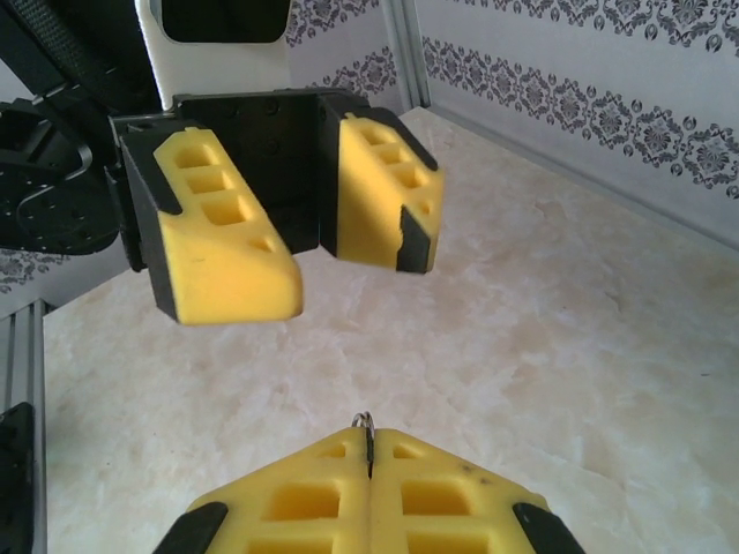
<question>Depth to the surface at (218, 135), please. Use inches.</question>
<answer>roughly 6.3 in</answer>
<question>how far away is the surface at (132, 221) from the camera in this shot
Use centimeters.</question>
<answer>roughly 15.9 cm</answer>
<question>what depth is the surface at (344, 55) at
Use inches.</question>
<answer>roughly 29.6 in</answer>
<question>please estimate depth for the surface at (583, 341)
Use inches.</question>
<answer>roughly 17.0 in</answer>
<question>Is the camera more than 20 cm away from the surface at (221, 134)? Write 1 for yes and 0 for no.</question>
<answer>0</answer>
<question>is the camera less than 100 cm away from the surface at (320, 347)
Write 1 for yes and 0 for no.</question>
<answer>1</answer>
